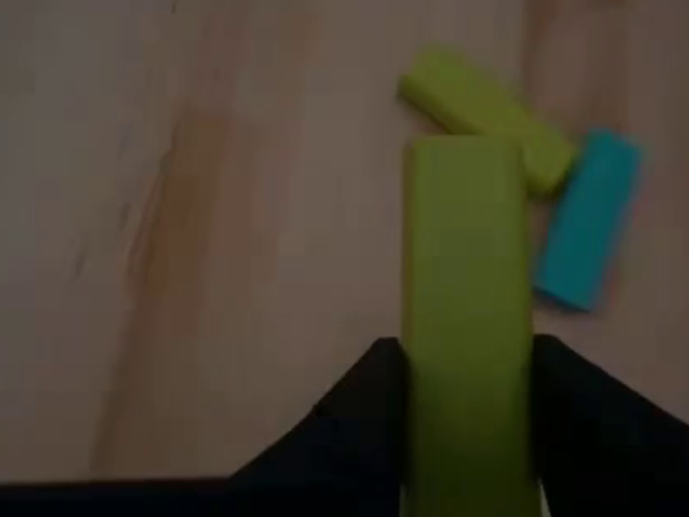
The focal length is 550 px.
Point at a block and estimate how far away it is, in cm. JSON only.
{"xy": [470, 506], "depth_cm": 8.5}
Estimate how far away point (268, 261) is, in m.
0.203
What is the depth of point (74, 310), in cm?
18.8
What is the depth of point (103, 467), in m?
0.178
